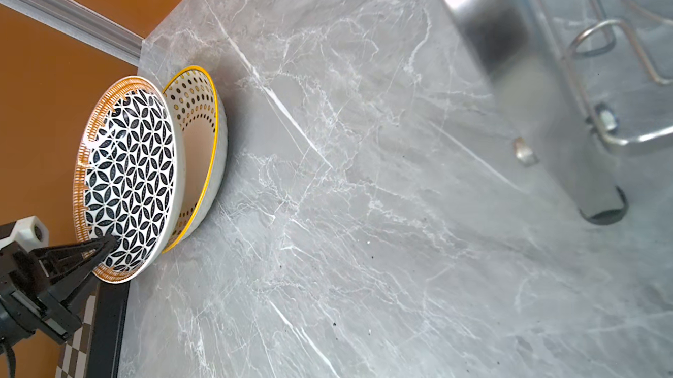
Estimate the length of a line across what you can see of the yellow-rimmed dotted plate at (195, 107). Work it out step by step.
True span: about 17.5 cm
Opposite edges: (195, 66), (195, 228)
Span in the image = 228 - 66 = 162 px
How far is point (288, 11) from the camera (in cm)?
33.9
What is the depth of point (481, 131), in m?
0.19
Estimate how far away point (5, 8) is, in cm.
56.5
